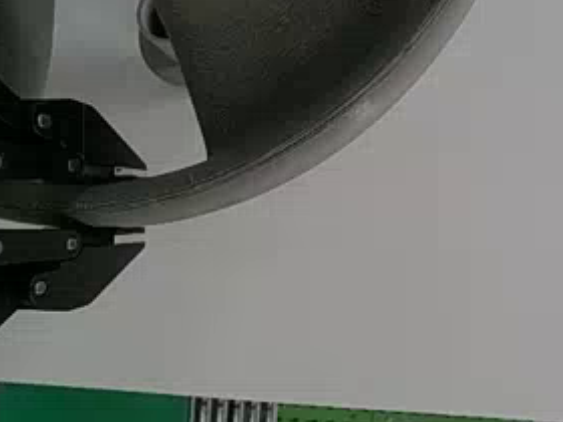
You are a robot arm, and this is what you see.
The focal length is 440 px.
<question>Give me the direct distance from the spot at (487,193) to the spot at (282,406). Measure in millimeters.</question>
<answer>Around 1104 millimeters</answer>
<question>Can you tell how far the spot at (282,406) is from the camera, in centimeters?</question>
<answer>Around 128.5 centimeters</answer>
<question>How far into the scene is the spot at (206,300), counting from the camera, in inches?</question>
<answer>Around 15.5 inches</answer>
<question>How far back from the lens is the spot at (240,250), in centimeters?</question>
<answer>Around 39.0 centimeters</answer>
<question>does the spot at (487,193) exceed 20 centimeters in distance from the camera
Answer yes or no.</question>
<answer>Yes</answer>
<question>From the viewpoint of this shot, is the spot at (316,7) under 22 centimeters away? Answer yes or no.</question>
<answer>Yes</answer>
